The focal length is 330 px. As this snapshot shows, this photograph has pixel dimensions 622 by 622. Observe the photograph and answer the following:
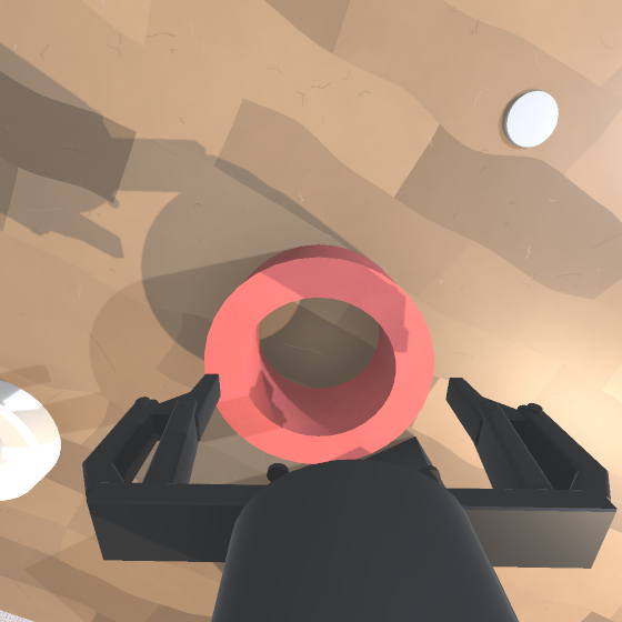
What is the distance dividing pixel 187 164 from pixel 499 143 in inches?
6.54

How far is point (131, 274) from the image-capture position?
0.655ft

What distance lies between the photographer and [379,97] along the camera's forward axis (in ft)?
0.551

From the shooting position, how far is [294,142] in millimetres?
175

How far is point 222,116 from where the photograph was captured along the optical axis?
17.2 cm

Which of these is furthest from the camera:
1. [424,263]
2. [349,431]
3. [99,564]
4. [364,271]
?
[99,564]

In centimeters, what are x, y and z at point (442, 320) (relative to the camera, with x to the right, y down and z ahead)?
(8.1, 0.6, 20.4)

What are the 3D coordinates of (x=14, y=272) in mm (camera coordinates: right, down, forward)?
(-180, -23, 201)

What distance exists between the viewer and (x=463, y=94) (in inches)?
6.57

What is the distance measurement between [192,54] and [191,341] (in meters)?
0.155

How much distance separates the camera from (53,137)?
0.177m

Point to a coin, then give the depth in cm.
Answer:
[531, 119], 16.8 cm

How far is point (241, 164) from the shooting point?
17.9cm

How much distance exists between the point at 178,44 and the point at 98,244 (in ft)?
0.375

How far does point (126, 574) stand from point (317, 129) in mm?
371

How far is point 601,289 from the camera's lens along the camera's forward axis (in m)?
0.195

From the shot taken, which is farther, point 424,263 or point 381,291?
point 424,263

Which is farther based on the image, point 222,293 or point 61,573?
point 61,573
